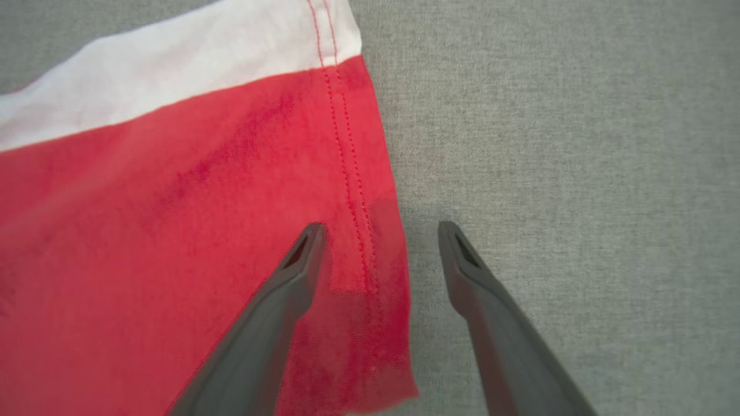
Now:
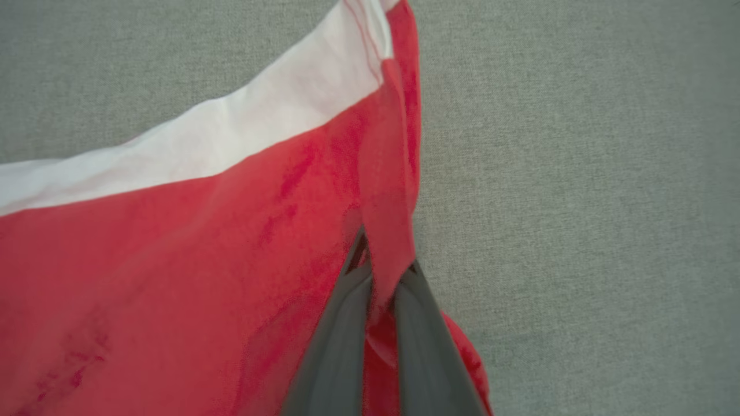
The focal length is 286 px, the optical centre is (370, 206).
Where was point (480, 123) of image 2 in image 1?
[630, 71]
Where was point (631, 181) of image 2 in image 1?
out of view
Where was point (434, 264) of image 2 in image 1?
[562, 236]
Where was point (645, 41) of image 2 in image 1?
out of view
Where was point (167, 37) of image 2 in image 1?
out of view
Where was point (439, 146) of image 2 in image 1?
[578, 92]
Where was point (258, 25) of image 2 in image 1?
out of view
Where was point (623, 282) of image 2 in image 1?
out of view
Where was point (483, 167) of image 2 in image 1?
[632, 124]
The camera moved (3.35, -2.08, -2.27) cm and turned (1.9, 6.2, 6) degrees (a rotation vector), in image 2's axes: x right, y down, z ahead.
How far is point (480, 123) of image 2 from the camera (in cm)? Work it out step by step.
Same point in image 1: (630, 71)
Lens distortion: too large to triangulate
Depth: about 15.6 cm
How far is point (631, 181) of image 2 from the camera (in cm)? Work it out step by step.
Same point in image 1: out of view, so can't triangulate
Depth: about 16.1 cm
